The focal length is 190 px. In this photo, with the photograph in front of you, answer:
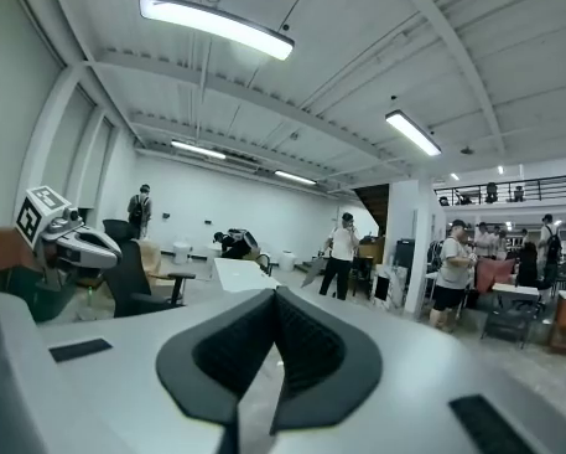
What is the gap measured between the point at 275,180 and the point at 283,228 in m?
1.470

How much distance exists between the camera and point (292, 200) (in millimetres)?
5653

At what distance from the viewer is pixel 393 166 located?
10.385ft

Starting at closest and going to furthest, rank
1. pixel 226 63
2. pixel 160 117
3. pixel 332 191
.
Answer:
pixel 226 63 < pixel 160 117 < pixel 332 191

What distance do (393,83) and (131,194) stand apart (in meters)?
5.713

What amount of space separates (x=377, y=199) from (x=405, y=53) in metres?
4.038

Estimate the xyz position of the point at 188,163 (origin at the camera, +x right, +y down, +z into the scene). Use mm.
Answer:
(-2417, -1570, 4267)

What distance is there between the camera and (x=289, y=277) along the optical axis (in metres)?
4.838

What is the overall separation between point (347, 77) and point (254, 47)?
3.450 feet

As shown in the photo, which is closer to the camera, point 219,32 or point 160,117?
point 219,32

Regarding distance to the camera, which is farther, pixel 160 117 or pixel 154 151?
pixel 154 151

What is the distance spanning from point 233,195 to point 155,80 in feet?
11.422

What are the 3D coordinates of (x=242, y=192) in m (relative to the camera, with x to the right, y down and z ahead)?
(-1.153, -0.943, 5.111)

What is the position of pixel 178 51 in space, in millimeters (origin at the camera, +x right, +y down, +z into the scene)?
(-1132, -1816, 1296)

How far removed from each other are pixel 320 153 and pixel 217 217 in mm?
3145

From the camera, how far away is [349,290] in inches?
163.33

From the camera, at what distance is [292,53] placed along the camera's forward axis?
130.8cm

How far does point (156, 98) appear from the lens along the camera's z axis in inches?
85.66

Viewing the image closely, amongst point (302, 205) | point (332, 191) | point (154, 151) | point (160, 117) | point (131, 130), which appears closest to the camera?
point (160, 117)

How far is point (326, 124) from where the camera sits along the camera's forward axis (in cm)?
241.8

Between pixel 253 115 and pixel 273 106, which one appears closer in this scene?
pixel 273 106

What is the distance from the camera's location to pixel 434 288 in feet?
9.499

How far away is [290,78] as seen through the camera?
1670 mm
